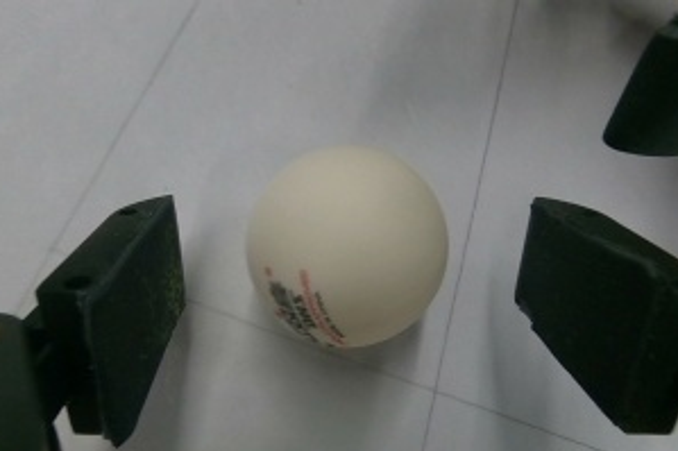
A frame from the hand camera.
Is the table tennis ball seen at <348, 225>'s width under 20 millimetres? Nope.
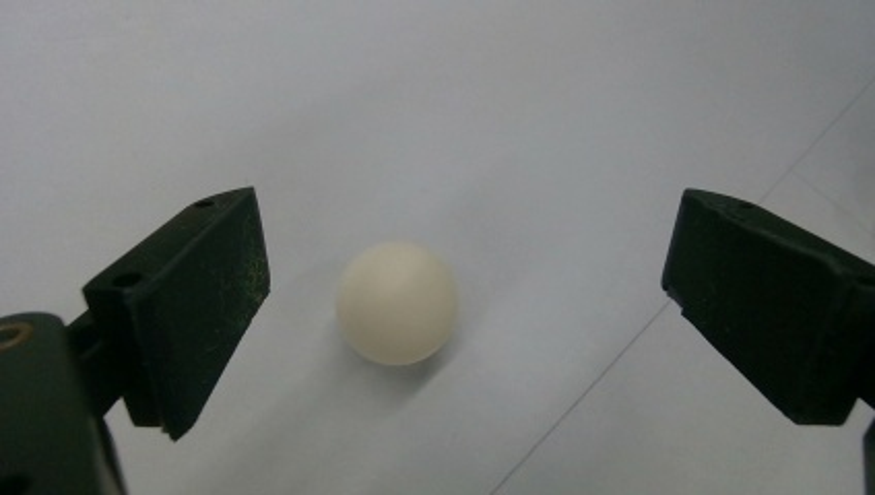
Is the white ball seen at <397, 293>'s width under 20 millimetres? Nope.
